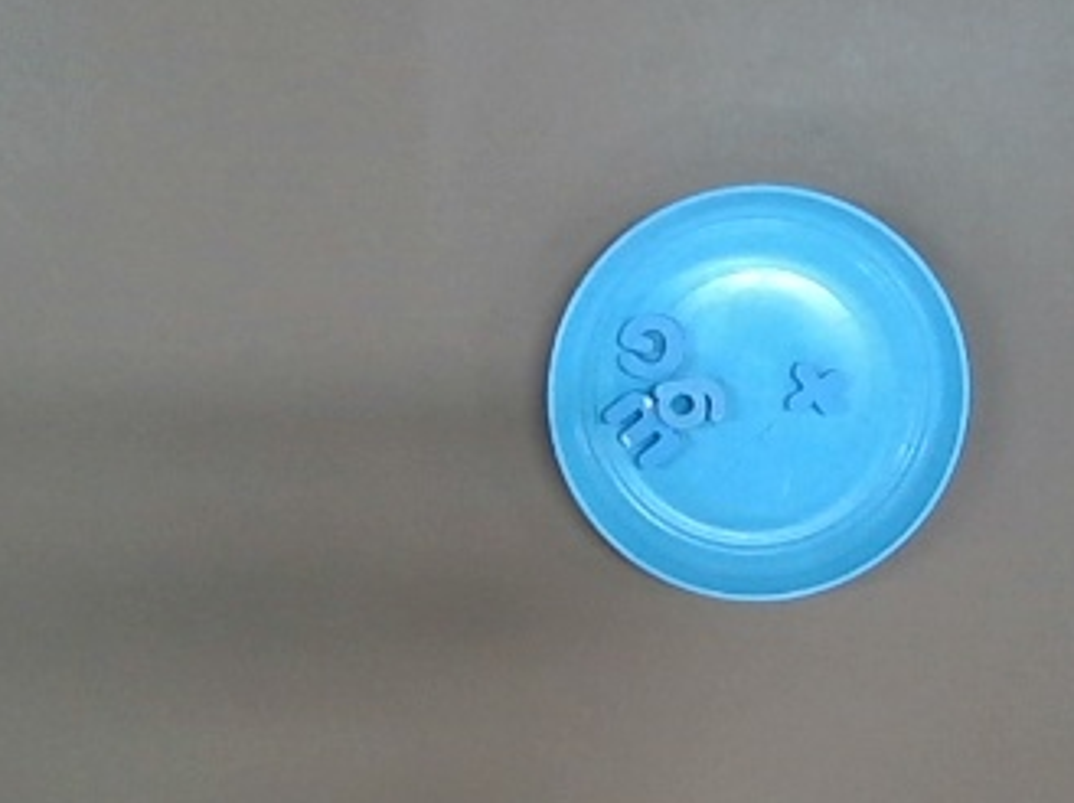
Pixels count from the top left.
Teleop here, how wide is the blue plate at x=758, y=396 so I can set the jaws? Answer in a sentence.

The real width of the blue plate at x=758, y=396 is roughly 197 mm.

